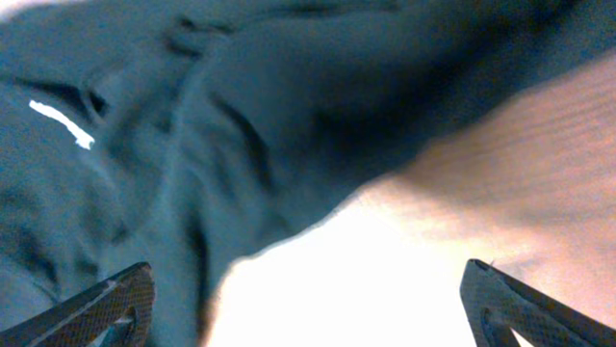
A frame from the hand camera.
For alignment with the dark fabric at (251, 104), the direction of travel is left.
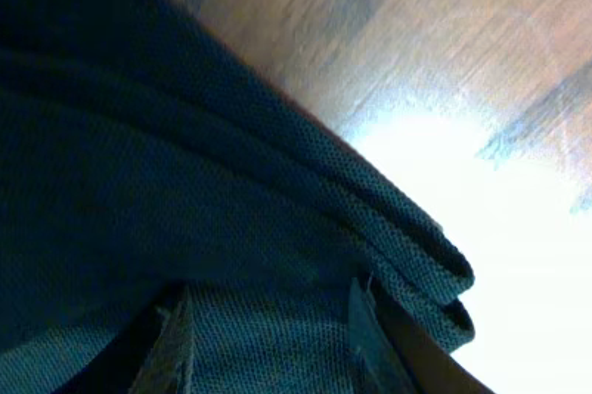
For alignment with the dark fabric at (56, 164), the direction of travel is left.
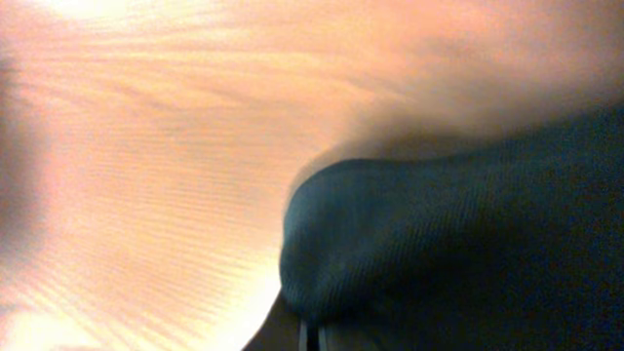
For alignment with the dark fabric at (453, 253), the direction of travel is right.
